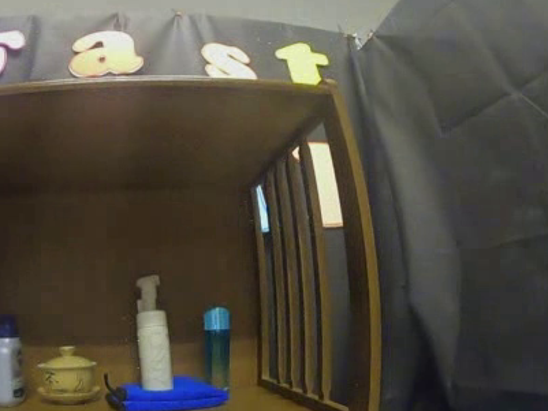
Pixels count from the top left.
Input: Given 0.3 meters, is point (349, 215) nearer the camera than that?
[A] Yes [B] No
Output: [B] No
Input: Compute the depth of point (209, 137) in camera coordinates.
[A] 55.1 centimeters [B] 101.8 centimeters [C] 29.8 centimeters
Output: [A] 55.1 centimeters
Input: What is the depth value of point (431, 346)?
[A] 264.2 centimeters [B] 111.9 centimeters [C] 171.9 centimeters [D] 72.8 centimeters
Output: [B] 111.9 centimeters
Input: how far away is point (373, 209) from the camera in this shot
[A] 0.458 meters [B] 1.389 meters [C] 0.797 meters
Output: [B] 1.389 meters
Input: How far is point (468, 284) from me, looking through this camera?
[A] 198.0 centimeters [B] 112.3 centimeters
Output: [B] 112.3 centimeters
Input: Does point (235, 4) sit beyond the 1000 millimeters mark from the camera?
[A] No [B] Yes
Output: [B] Yes
